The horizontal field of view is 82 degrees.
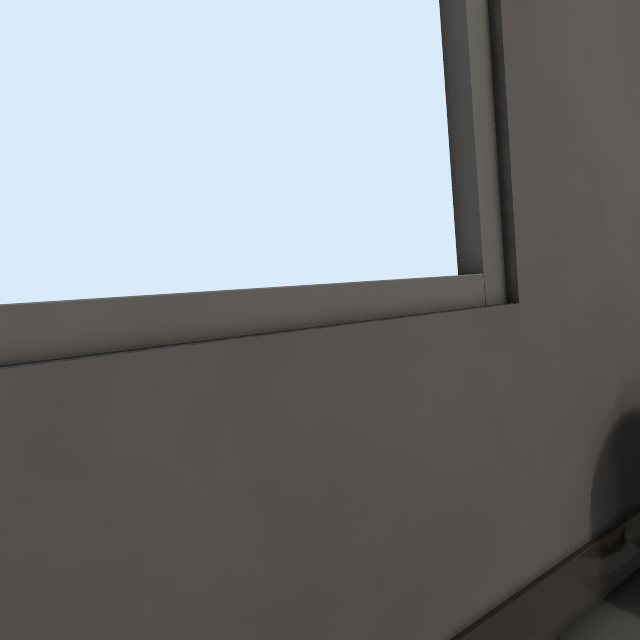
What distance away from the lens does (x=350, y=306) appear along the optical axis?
443 millimetres

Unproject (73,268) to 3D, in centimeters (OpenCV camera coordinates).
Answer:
(-24.5, -5.1, 36.3)

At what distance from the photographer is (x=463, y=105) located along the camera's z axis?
0.555 m

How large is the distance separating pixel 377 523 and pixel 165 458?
0.264 m

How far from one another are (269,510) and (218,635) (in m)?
0.119

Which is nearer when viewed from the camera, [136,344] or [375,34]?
[136,344]

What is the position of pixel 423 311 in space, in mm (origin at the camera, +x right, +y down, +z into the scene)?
(141, -12, 498)

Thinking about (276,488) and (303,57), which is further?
(303,57)

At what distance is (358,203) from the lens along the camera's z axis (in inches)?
20.45

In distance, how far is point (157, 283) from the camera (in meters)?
0.398

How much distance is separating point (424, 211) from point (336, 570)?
505 millimetres

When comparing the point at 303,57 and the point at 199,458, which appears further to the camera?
the point at 303,57

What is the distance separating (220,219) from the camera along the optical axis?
16.91 inches

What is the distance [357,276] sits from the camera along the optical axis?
0.519m

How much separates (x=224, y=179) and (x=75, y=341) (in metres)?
0.240

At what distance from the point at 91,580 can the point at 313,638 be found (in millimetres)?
245

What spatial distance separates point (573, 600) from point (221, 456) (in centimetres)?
67.7

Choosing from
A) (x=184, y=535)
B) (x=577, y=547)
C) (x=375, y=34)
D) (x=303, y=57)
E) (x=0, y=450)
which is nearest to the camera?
(x=0, y=450)

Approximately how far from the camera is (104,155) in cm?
37.5

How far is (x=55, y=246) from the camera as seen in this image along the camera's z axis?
35.6 centimetres

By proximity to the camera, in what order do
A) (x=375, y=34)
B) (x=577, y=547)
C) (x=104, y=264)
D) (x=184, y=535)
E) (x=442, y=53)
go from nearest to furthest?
(x=184, y=535)
(x=104, y=264)
(x=375, y=34)
(x=442, y=53)
(x=577, y=547)

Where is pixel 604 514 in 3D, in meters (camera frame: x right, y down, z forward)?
(0.530, 0.362, 0.680)

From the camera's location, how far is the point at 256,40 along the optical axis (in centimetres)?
44.9
